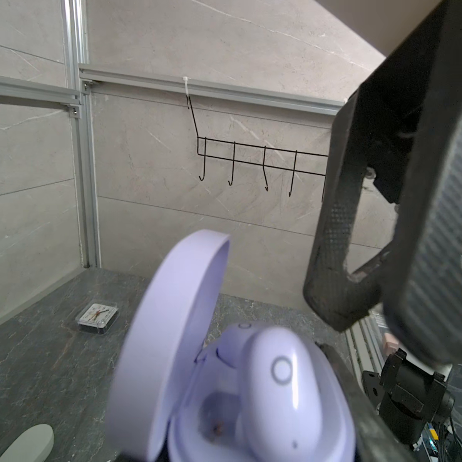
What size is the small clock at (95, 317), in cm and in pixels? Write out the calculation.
Physical size ≈ 7.0 cm
Endpoints: (79, 316), (114, 319)
Size in the image = √((114 − 79)² + (319 − 316)²) = 35 px
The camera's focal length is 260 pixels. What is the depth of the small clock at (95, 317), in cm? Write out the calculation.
Distance = focal length × physical size ÷ size in the image = 260 × 7.0 ÷ 35 = 52.0 cm
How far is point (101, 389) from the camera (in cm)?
42.0
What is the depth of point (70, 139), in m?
0.648
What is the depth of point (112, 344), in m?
0.503
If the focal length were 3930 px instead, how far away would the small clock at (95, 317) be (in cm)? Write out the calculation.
Distance = focal length × physical size ÷ size in the image = 3930 × 7.0 ÷ 35 = 786.0 cm
